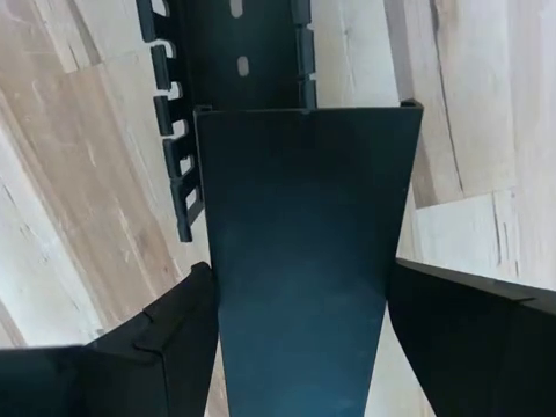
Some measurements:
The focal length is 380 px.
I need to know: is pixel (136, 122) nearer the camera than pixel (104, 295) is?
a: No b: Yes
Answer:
b
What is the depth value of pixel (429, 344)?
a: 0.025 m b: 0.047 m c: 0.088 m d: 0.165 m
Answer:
c
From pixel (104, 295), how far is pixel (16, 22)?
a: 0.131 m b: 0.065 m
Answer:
a
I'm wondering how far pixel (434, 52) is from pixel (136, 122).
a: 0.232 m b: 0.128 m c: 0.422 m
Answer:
b
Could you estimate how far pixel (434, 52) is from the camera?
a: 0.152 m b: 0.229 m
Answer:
a
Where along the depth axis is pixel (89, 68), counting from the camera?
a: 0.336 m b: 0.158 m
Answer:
b
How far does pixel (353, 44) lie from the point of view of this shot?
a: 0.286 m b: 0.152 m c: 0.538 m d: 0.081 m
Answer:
b
